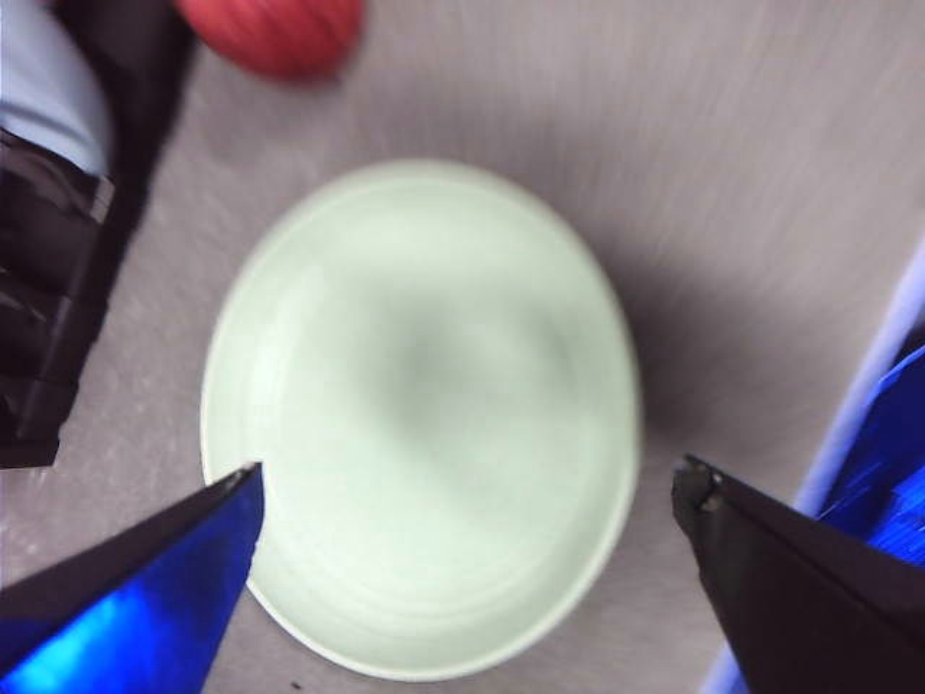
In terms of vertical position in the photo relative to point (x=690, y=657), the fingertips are further up.
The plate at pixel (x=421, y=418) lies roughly 163 mm from the fingertips.
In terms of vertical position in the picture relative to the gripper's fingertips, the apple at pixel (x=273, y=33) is further up.
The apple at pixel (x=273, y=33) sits 280 mm from the camera.
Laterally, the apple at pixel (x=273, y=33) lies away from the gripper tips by 84 mm to the left.
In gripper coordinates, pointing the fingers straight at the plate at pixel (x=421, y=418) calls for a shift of 23 mm to the left and 61 mm down.
